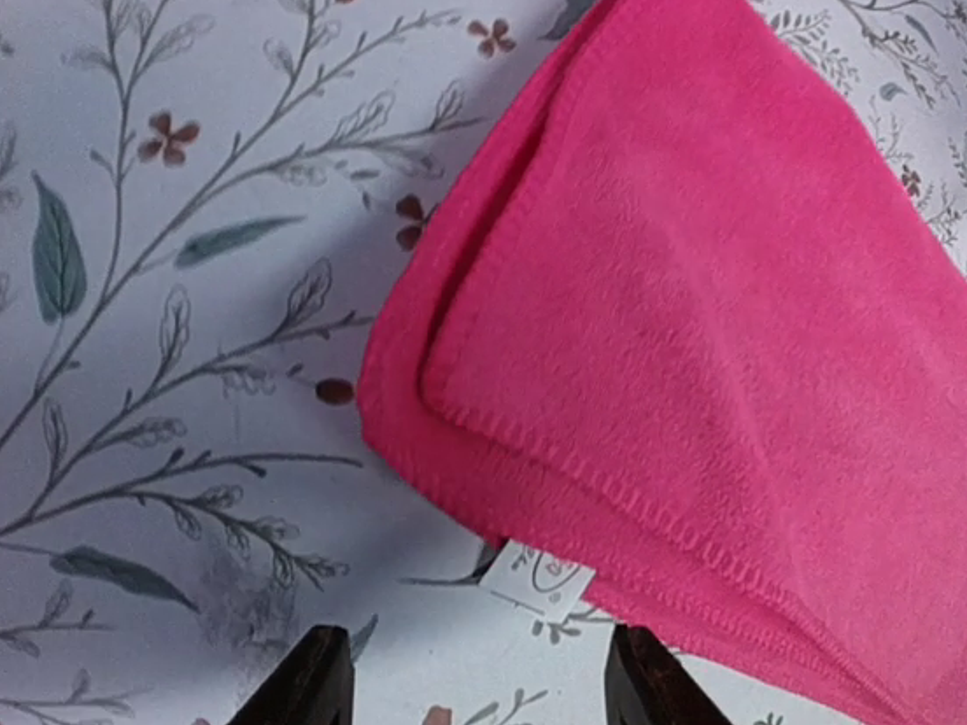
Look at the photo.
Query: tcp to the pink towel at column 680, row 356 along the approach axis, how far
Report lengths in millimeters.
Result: Approx. 53 mm.
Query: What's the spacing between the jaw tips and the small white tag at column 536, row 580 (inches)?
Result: My estimate: 1.7 in.
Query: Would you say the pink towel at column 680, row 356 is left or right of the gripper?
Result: Right, as far as I can tell.
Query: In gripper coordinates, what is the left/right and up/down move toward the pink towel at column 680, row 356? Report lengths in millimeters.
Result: You'd move 45 mm to the right and 31 mm up.
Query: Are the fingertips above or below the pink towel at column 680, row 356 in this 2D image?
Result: The fingertips appear below the pink towel at column 680, row 356 in the 2D image.
